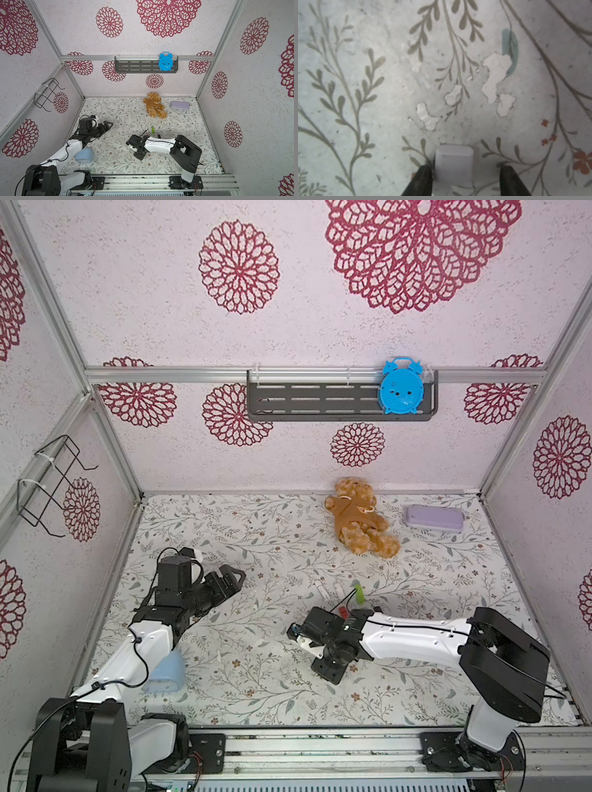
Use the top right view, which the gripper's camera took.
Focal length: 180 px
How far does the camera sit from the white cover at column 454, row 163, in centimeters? around 9.2 cm
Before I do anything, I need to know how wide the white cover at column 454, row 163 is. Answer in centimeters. around 2.1 cm
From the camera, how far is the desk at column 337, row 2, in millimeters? around 76 mm
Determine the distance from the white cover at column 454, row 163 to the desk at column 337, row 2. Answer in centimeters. around 8.9 cm
